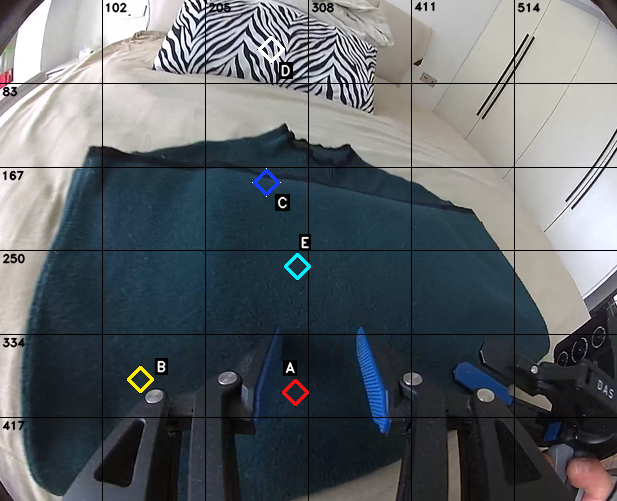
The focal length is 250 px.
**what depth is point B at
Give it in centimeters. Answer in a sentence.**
It's about 9.5 centimetres away.

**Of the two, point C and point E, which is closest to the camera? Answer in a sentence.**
Point E is closer.

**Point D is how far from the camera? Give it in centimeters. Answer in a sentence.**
That's 46.5 centimetres.

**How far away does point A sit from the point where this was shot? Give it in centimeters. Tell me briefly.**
Maybe 11.3 centimetres.

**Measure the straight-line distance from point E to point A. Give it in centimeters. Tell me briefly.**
8.0 centimetres

